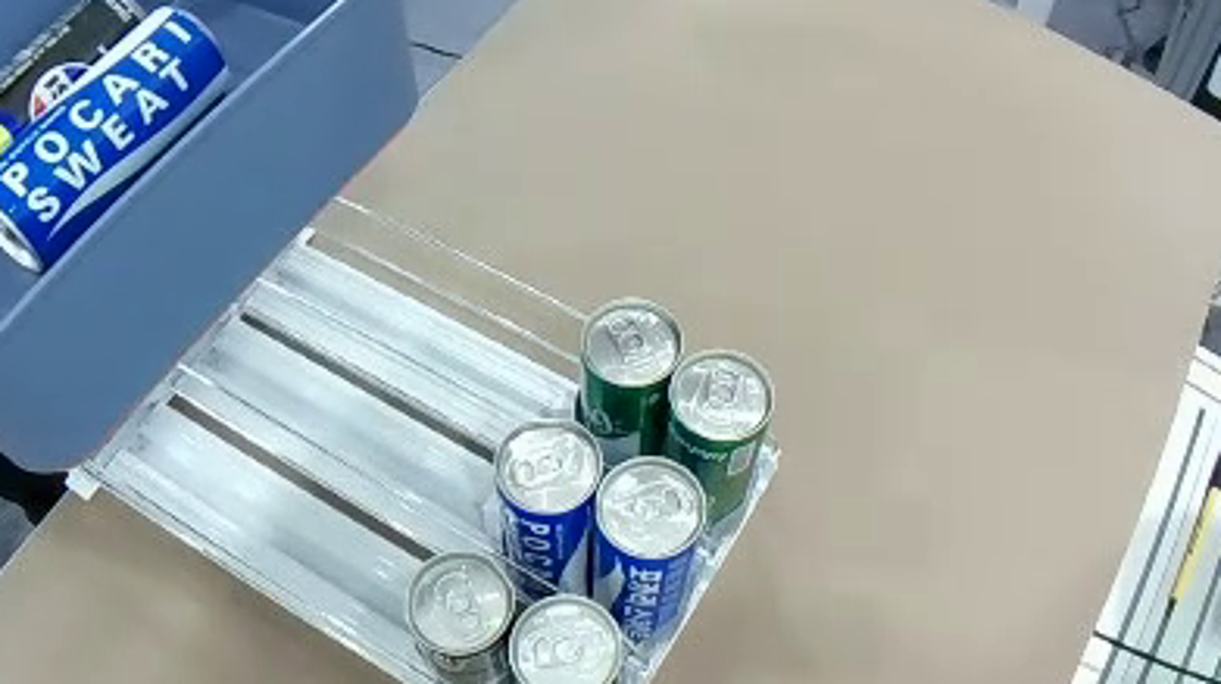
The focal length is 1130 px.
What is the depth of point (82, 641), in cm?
65.9
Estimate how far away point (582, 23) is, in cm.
86.1
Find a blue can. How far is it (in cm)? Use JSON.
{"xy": [647, 501], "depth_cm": 51.6}
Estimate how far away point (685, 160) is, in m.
0.79
